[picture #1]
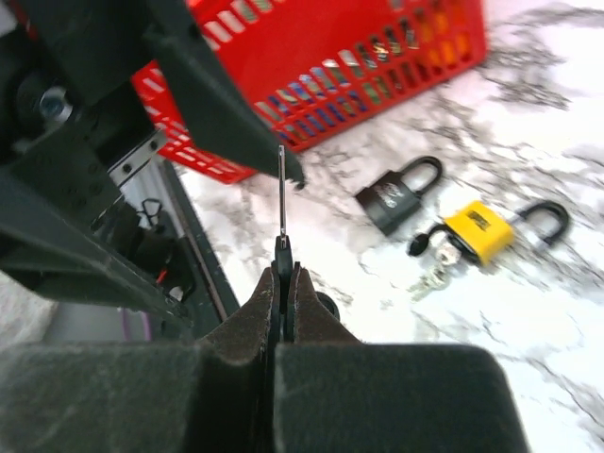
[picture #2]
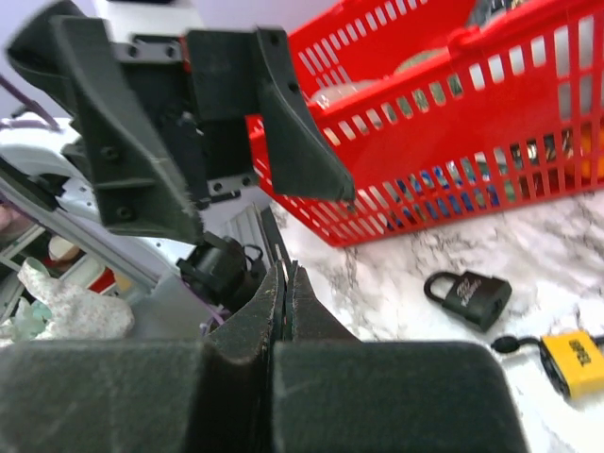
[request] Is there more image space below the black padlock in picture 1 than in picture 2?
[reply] Yes
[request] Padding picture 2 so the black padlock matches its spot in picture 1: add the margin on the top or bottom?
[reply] Bottom
